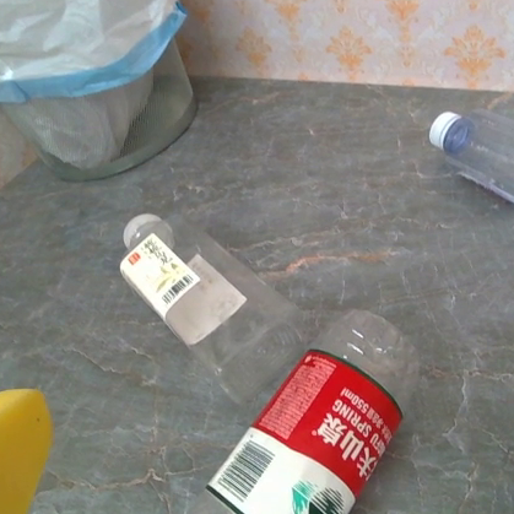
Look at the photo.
Is the white label at x=276, y=488 beyond where the jaws end up after a 5 cm advance along their pointing direction?
[A] Yes
[B] No

A

